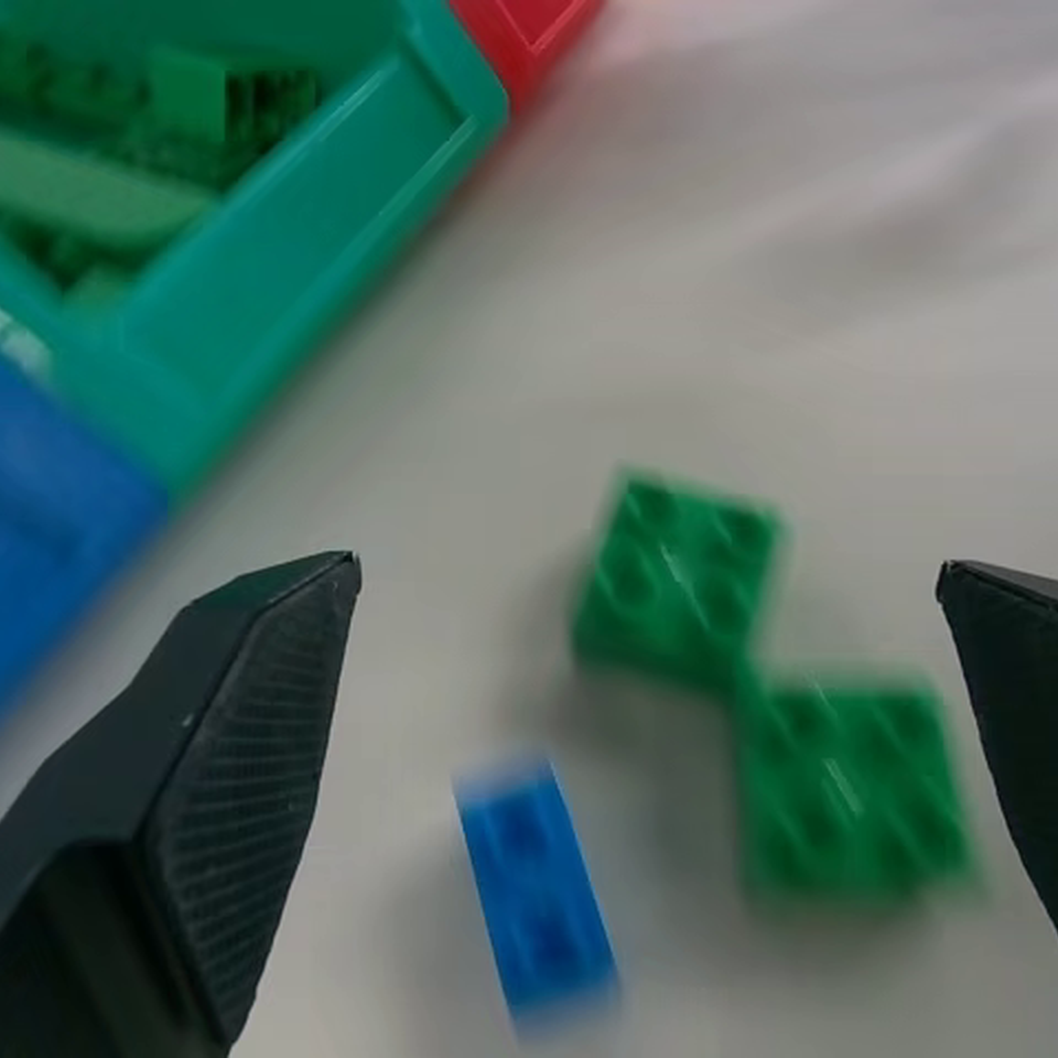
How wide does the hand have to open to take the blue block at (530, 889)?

0.016 m.

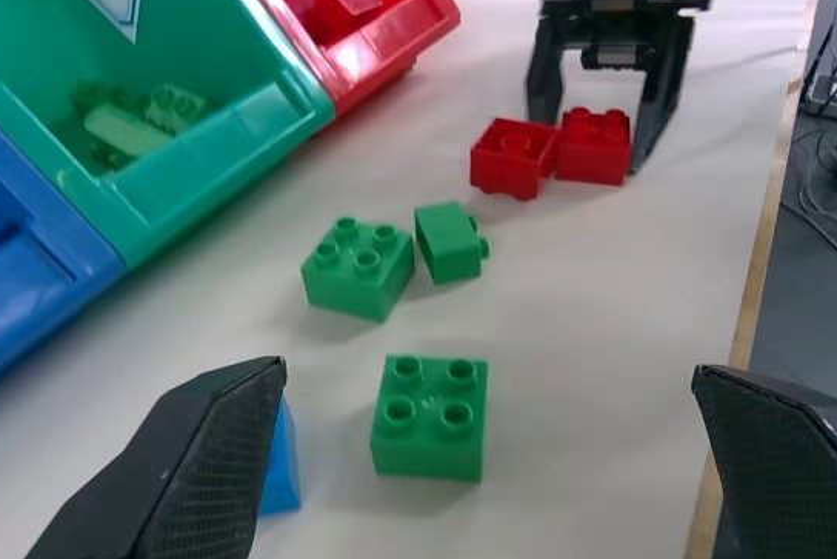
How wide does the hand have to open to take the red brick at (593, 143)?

0.031 m.

